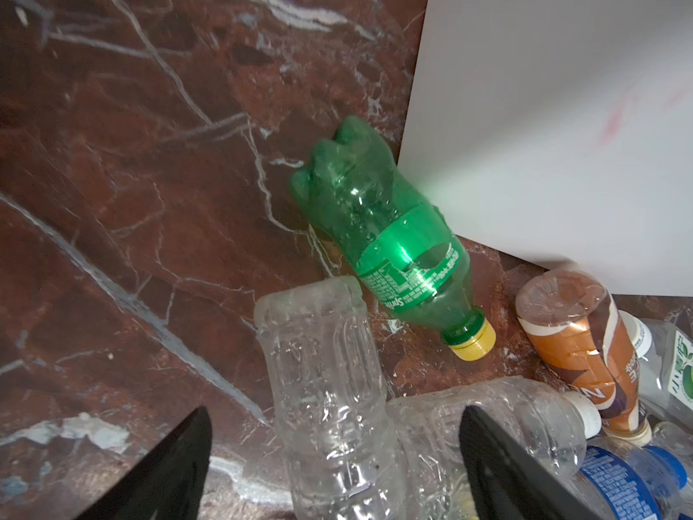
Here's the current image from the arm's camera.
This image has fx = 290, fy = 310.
What distance is the bin wall at pixel (575, 157) from the camera at (cm)? Reply in plain English.
The camera sees the bin wall at pixel (575, 157) at a depth of 12 cm.
Tell me which of the spot at (248, 251) and the green bottle at pixel (390, 239) sits nearer to the lens. Reply in plain English.
Between the spot at (248, 251) and the green bottle at pixel (390, 239), the one that comes first in depth is the green bottle at pixel (390, 239).
What depth would a depth sensor at the camera report for the spot at (39, 255) (cm)? Reply in plain English.
From the lens, the spot at (39, 255) is about 15 cm away.
